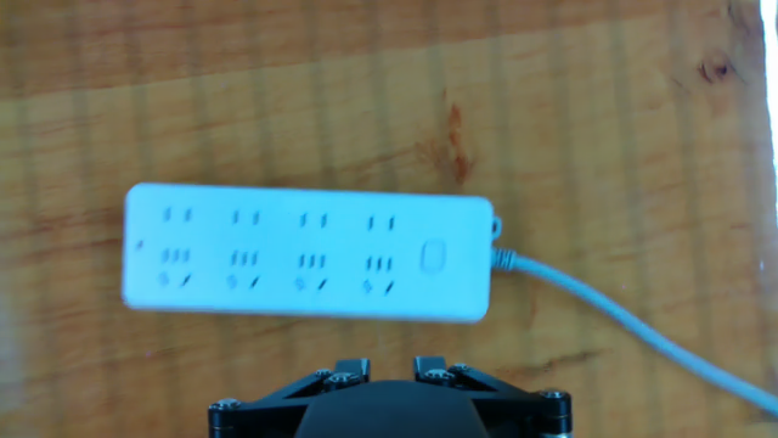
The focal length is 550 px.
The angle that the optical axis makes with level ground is 89 deg.
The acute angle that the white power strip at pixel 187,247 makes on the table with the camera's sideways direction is 2 deg.
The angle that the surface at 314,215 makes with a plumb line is 89 deg.
